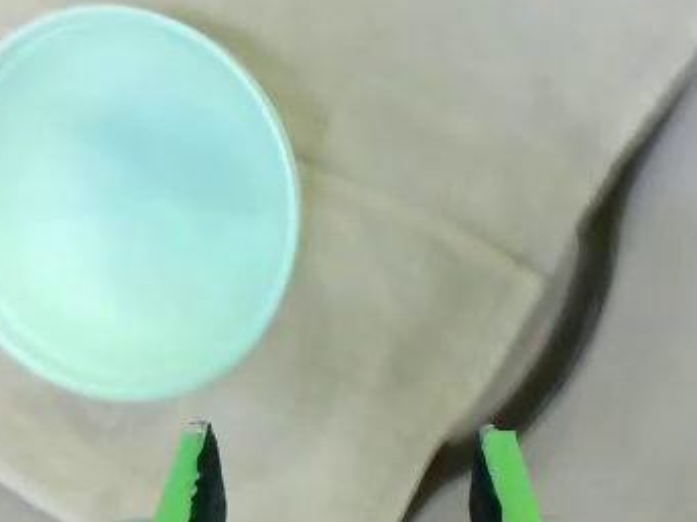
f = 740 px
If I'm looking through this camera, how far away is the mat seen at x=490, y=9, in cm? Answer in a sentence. The distance from the camera to the mat seen at x=490, y=9 comes out to 21.6 centimetres.
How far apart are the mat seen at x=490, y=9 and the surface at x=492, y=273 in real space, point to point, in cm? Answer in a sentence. Measured in 3D, the distance from the mat seen at x=490, y=9 to the surface at x=492, y=273 is 8.4 centimetres.
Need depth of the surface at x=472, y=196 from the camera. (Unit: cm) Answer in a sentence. The surface at x=472, y=196 sits 23.2 centimetres from the camera.
